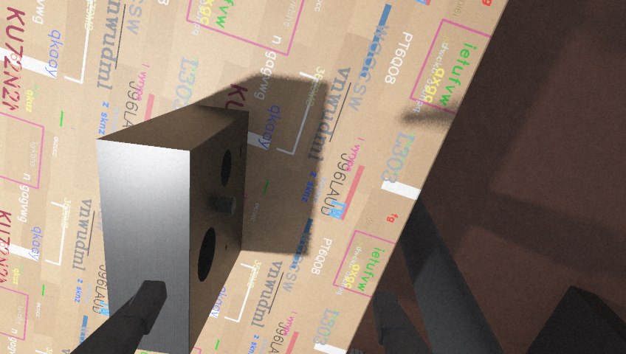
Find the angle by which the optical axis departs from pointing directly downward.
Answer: approximately 19°
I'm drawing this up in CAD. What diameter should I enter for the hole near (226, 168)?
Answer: approximately 3 centimetres
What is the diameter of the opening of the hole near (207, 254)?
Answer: approximately 4 centimetres
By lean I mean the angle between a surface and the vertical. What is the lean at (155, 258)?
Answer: approximately 90°
